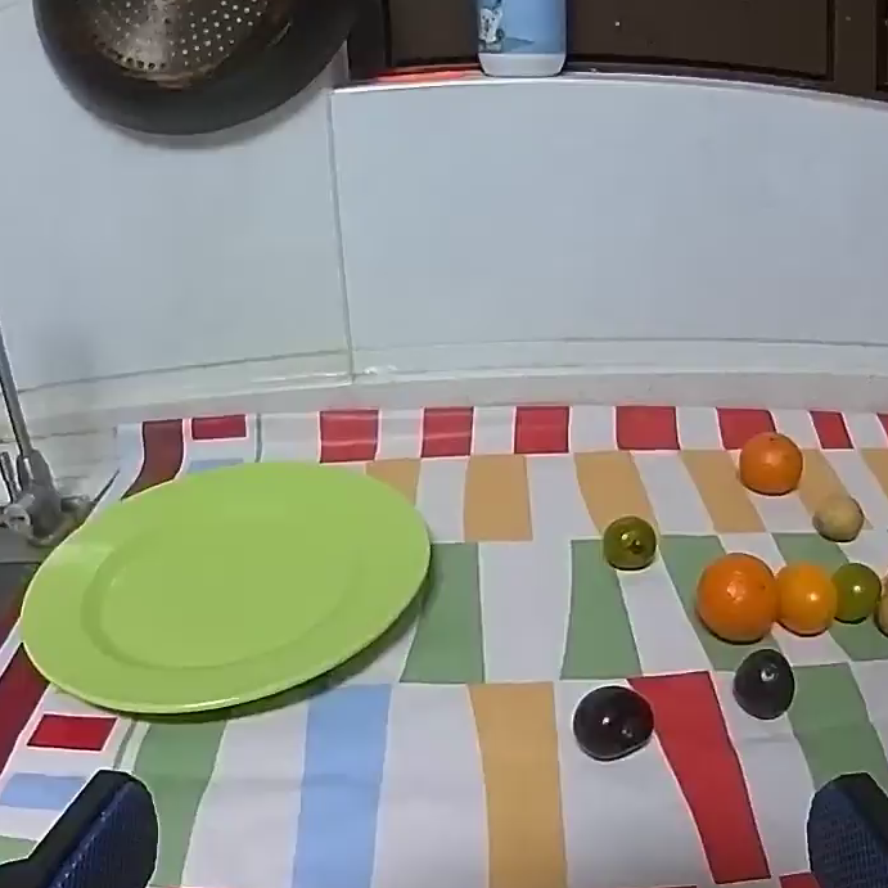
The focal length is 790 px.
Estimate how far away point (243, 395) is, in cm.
54.1
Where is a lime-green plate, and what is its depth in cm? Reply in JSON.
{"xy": [222, 589], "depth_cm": 40.3}
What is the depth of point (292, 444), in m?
0.544
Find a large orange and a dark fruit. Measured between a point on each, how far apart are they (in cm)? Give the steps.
Large orange: at (737, 589), depth ~ 34.5 cm
Dark fruit: at (608, 722), depth ~ 29.6 cm
Gap in the image plane ~ 8.3 cm
Depth gap = 34.5 - 29.6 = 4.9 cm
Distance = sqrt(gap in the image plane**2 + depth gap**2) = sqrt(8.3**2 + 4.9**2) = 9.6 cm
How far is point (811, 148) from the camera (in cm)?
46.4
